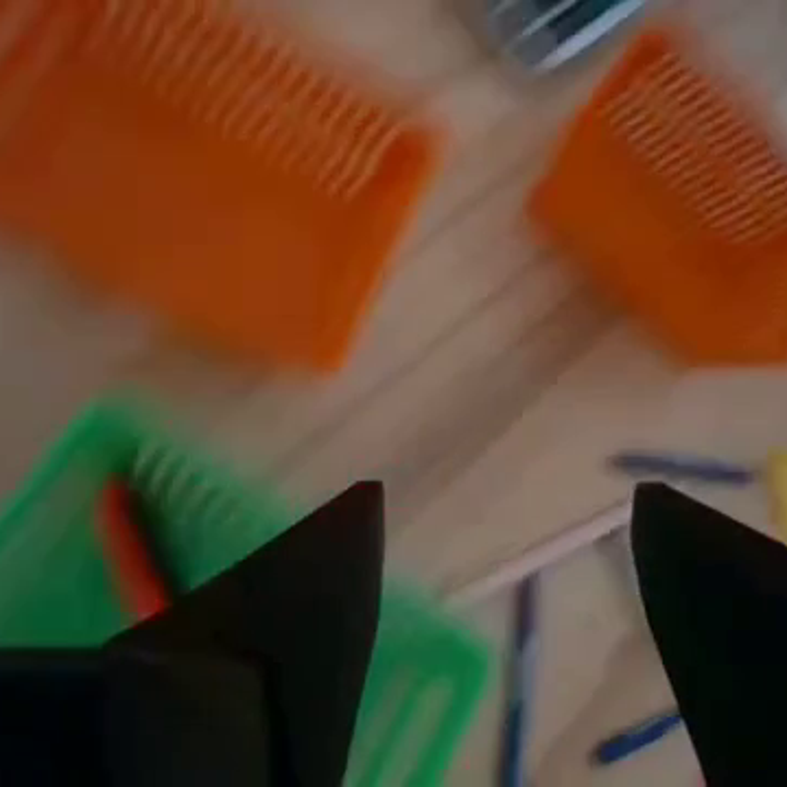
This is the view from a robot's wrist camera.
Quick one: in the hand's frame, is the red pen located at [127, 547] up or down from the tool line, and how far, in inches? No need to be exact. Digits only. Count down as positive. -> 3
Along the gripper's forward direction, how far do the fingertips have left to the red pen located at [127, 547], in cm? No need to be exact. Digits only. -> 11
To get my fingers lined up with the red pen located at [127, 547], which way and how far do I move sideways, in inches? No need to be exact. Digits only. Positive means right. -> -5
